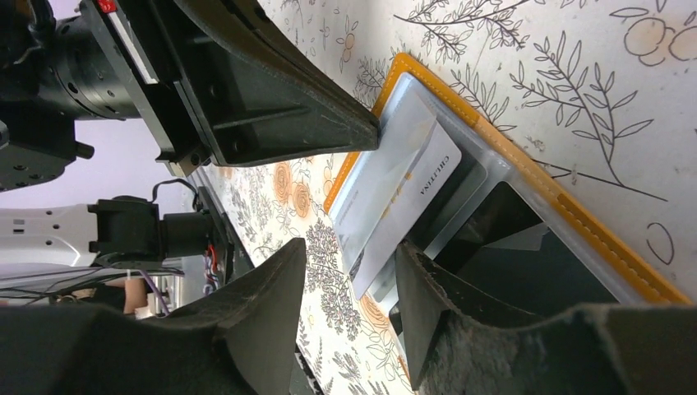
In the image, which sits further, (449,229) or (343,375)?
(343,375)

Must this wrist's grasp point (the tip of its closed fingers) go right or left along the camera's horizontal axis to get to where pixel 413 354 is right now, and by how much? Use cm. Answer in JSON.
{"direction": "right", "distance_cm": 1.9}

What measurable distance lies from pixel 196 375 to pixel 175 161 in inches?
5.46

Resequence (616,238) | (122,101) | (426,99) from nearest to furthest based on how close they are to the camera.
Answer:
(616,238) → (426,99) → (122,101)

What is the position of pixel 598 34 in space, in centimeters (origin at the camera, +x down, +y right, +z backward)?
(-4.8, 7.2, -10.2)

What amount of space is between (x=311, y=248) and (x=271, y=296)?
17.6 cm

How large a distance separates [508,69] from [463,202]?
0.164 ft

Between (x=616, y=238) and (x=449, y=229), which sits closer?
(x=616, y=238)

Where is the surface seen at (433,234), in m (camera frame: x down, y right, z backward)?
(0.013, 0.033, -0.144)

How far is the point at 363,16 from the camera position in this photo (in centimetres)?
19.7

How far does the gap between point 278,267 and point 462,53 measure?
4.31 inches

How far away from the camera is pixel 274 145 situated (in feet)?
0.609

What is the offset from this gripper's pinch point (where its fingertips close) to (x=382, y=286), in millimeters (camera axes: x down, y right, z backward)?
(24, 16, -28)

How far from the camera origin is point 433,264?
10.9 cm

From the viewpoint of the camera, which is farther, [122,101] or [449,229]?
[122,101]

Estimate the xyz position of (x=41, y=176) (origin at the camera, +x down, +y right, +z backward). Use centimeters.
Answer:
(-1.7, -20.7, -23.4)

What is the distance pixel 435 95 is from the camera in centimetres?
15.1

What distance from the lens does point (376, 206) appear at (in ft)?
0.568

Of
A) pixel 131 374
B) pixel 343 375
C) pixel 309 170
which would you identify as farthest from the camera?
pixel 309 170

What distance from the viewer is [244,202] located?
0.397 metres

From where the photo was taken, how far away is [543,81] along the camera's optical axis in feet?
0.379

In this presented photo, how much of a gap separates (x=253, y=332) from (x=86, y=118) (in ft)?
0.695

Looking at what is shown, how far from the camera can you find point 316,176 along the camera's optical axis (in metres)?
0.250

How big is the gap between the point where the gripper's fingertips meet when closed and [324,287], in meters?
0.107

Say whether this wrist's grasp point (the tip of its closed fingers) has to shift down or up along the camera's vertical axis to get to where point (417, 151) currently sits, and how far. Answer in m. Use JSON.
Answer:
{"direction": "up", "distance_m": 0.039}

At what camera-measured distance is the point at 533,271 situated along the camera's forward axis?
0.381 feet

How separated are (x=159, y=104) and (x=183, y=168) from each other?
0.102 ft
